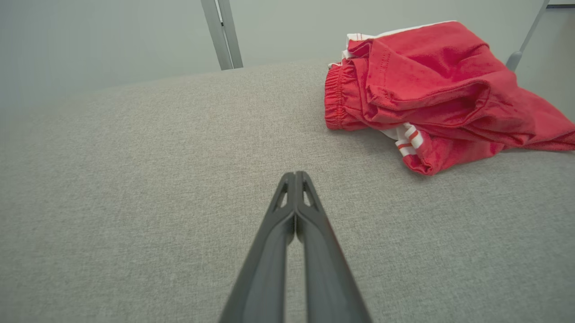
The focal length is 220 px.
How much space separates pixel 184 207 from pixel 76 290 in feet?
0.285

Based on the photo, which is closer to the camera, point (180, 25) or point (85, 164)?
point (85, 164)

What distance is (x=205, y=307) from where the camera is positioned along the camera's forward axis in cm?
13.7

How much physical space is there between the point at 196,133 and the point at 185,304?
17.1cm

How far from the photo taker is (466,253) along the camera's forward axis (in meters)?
0.151

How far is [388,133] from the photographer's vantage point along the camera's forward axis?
0.718ft

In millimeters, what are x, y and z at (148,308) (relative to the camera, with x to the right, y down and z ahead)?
(-88, 94, 136)

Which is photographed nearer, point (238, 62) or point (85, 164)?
point (85, 164)

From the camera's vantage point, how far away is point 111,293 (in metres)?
0.141

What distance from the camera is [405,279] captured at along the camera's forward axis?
0.143m

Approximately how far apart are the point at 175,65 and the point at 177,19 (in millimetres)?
127

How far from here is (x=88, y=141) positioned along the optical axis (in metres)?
0.261

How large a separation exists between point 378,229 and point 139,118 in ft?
1.017

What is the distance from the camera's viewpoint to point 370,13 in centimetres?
62.2

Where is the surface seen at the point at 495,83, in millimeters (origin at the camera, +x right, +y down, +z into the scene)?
(146, -55, 147)

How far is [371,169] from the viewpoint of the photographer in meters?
0.202

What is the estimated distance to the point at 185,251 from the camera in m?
0.162

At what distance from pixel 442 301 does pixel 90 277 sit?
0.774 feet

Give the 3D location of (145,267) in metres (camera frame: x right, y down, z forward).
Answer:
(-0.100, 0.075, 0.153)

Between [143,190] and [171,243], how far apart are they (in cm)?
6.5

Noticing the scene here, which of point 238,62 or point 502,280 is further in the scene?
point 238,62

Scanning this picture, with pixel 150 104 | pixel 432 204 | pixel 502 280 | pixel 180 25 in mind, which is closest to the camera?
pixel 502 280

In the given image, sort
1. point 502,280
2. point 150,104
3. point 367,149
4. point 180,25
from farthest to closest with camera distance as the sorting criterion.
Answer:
point 180,25
point 150,104
point 367,149
point 502,280
